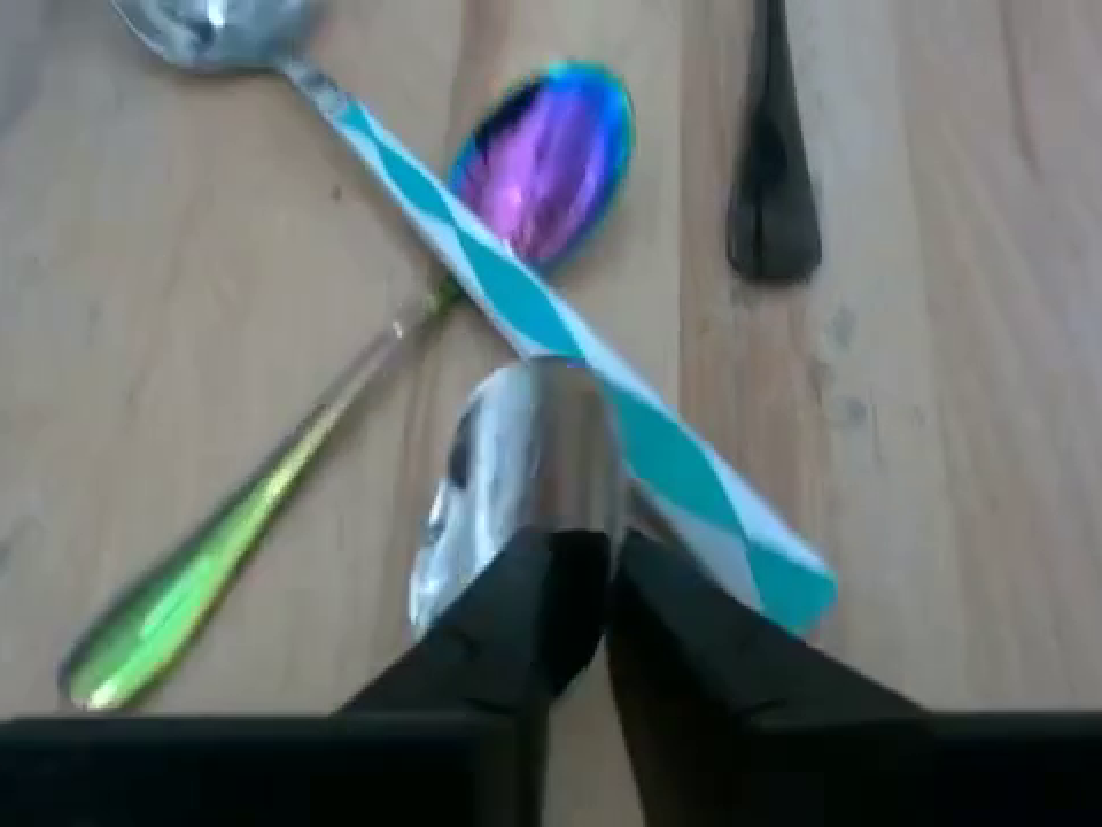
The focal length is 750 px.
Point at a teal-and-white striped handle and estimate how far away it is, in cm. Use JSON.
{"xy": [549, 345], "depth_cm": 11.9}
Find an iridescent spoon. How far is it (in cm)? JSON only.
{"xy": [540, 150], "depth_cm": 13.2}
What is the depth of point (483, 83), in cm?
14.4
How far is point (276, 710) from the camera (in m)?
0.110
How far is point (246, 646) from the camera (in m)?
0.112
